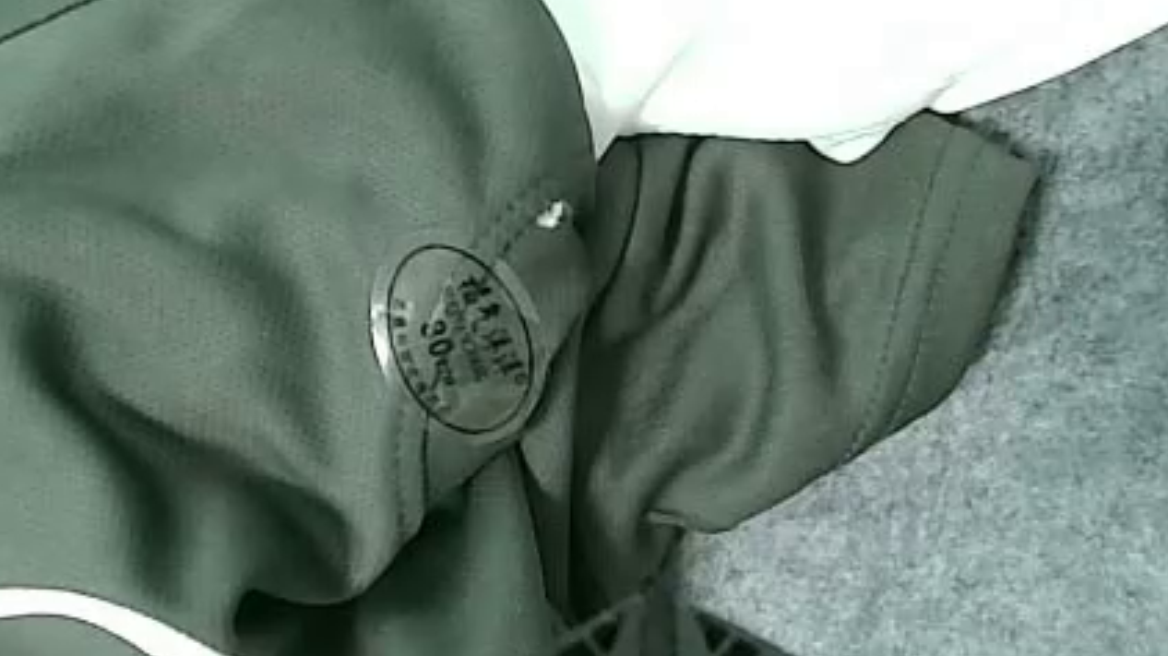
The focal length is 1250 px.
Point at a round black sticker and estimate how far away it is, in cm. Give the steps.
Location: (458, 330)
Edge pixels: (400, 267), (517, 414)
Size in the image = √((517 - 400)² + (414 - 267)²) = 188 px
True size ≈ 3.0 cm
Depth = focal length × true size / size in the image = 1250 × 3.0 / 188 = 19.9 cm
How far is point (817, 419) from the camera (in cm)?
22.6
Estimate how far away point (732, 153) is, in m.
0.228
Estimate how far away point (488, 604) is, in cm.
21.3
